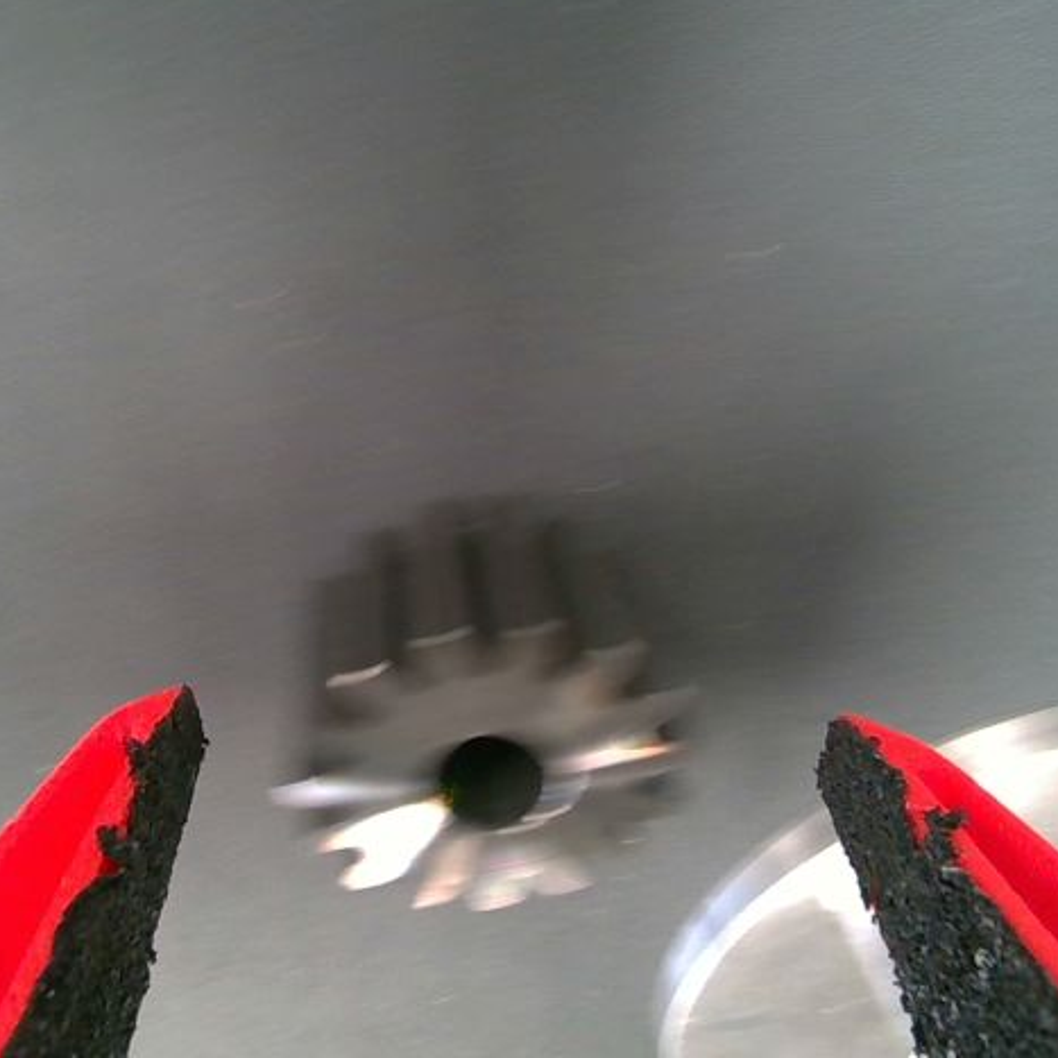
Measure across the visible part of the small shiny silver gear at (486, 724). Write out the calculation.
Physical size ≈ 4.5 cm
Endpoints: (444, 902), (536, 521)
Apparent size = √((536 − 444)² + (902 − 521)²) = 392 px
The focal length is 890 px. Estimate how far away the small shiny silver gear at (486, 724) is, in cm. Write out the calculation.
Depth = focal length × physical size / apparent size = 890 × 4.5 / 392 = 10.2 cm
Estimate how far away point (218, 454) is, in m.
0.095
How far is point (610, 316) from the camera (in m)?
0.090
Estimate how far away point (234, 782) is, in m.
0.122
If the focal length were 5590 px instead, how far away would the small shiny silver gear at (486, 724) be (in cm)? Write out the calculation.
Depth = focal length × physical size / apparent size = 5590 × 4.5 / 392 = 64.2 cm
